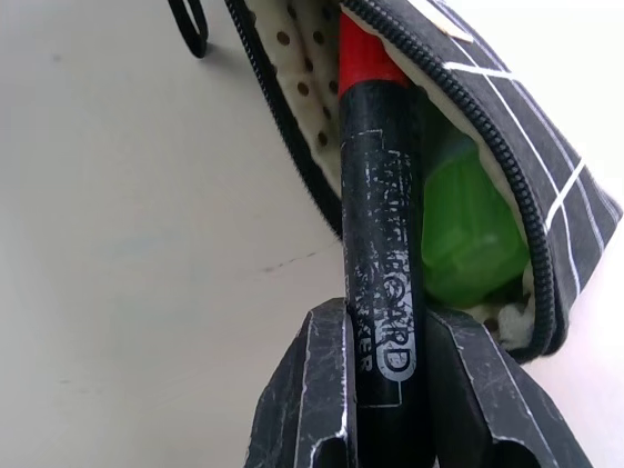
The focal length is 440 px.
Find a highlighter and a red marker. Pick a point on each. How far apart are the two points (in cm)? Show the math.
Highlighter: at (472, 229), depth: about 10.5 cm
Red marker: at (382, 268), depth: about 9.1 cm
Difference across the image: about 2.5 cm
Depth difference = 10.5 - 9.1 = 1.4 cm
Straight-line distance = sqrt(difference across the image^2 + depth difference^2) = sqrt(2.5^2 + 1.4^2) = 2.9 cm
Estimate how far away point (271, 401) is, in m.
0.063
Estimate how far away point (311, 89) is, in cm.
12.5
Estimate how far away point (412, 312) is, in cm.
8.8
